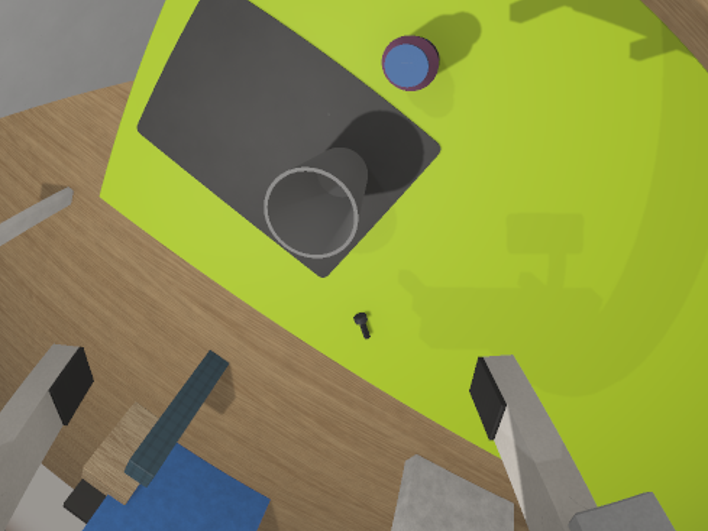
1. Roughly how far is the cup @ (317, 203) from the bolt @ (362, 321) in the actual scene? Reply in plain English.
That's roughly 0.155 meters.
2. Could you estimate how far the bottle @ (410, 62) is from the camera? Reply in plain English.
Roughly 0.271 meters from the viewpoint.
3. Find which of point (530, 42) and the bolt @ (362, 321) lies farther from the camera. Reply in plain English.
The bolt @ (362, 321) is farther.
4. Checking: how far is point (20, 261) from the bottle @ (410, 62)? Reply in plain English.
approx 2.286 meters
